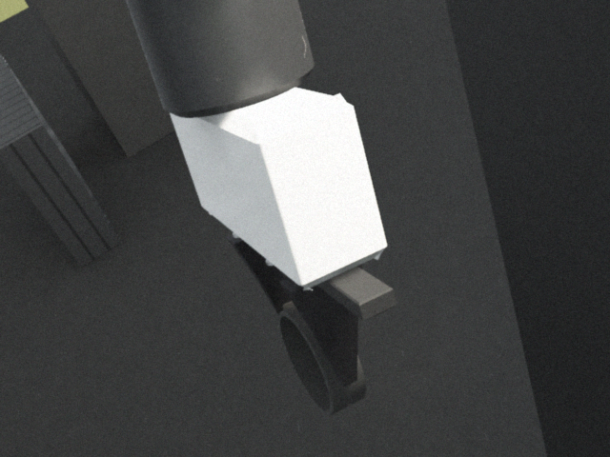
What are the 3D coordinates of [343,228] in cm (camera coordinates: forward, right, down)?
(21.1, 1.1, 0.0)

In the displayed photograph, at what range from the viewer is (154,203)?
2301mm

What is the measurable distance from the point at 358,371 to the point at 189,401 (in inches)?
57.24

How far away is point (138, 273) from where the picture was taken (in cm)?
205.9

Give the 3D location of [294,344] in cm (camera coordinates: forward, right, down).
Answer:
(29.7, -0.4, 4.7)

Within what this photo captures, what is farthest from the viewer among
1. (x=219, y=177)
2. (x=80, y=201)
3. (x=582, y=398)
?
(x=80, y=201)

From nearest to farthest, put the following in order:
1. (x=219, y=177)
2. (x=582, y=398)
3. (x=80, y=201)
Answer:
(x=219, y=177), (x=582, y=398), (x=80, y=201)

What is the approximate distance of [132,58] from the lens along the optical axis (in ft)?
7.91

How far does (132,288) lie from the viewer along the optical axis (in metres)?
2.02

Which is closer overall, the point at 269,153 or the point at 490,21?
the point at 269,153

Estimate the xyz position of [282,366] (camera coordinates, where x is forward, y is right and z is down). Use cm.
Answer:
(163.4, -5.0, 30.8)

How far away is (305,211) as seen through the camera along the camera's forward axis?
0.20 metres

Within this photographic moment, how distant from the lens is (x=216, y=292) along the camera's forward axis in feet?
6.20

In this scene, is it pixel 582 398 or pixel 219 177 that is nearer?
pixel 219 177

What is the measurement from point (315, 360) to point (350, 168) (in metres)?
0.12

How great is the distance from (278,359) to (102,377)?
0.47 m

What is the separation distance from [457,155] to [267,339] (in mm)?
728

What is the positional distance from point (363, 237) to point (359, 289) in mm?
17

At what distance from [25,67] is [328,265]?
147.52 inches

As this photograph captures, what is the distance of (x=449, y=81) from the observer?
2.26m

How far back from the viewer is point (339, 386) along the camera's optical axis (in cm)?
26.0

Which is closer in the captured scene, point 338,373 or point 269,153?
point 269,153

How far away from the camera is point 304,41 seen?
22.6 cm
